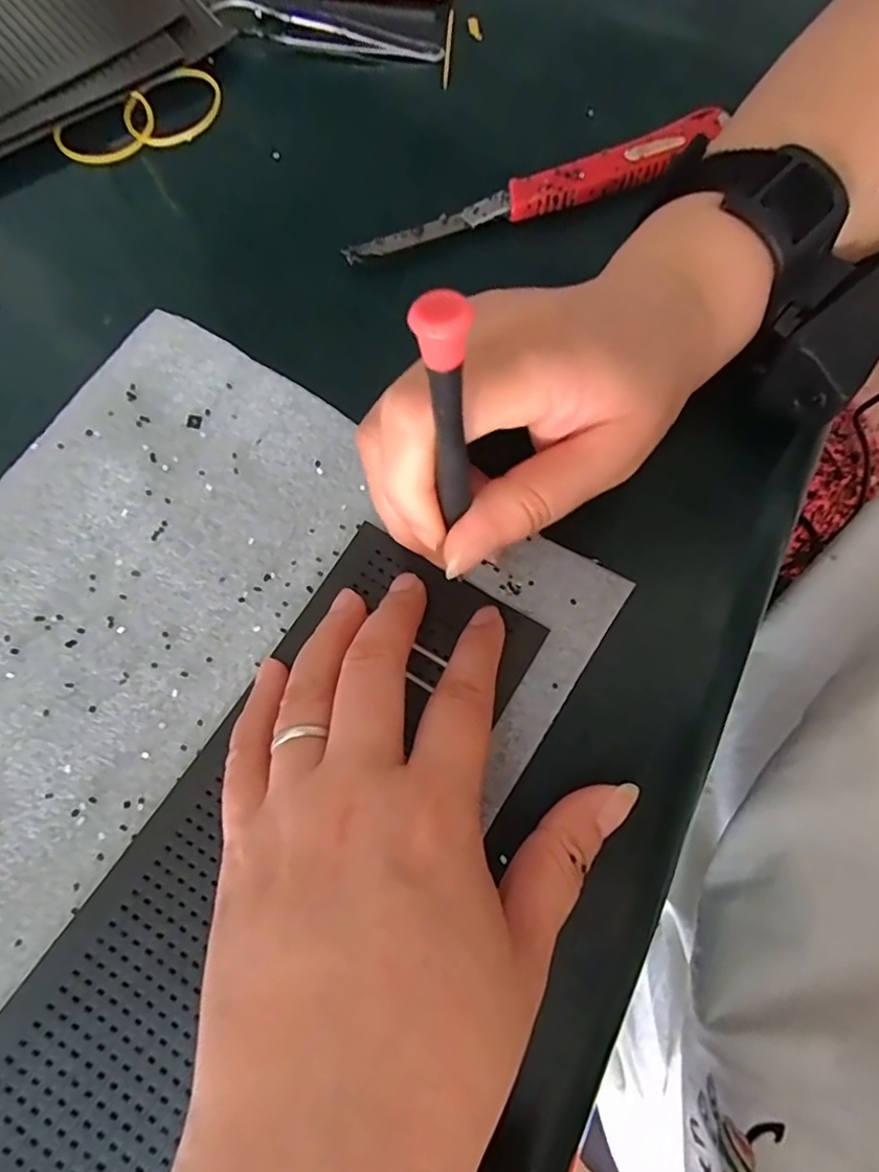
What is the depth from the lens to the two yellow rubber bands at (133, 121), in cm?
30.6
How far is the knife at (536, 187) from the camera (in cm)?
27.5
